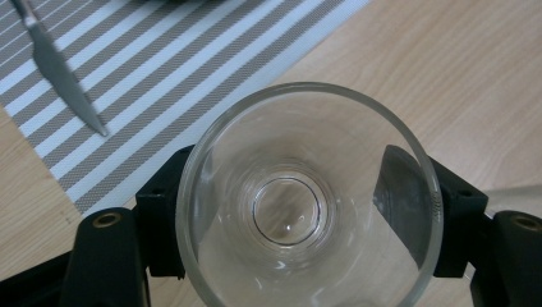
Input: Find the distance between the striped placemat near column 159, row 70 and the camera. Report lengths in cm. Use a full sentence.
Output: The depth of the striped placemat near column 159, row 70 is 22.4 cm.
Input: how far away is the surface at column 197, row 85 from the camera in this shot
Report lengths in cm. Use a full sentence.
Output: The estimated depth of the surface at column 197, row 85 from the camera is 22.1 cm.
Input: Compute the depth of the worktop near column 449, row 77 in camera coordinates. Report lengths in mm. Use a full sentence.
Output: Relative to the camera, the worktop near column 449, row 77 sits at a depth of 216 mm.
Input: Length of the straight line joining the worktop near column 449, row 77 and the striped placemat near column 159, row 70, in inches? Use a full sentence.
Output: Between the worktop near column 449, row 77 and the striped placemat near column 159, row 70, the distance is 9.1 in.
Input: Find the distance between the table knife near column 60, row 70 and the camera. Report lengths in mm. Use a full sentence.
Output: From where the picture was taken, the table knife near column 60, row 70 is about 226 mm away.
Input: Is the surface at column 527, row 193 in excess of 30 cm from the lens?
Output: Nope
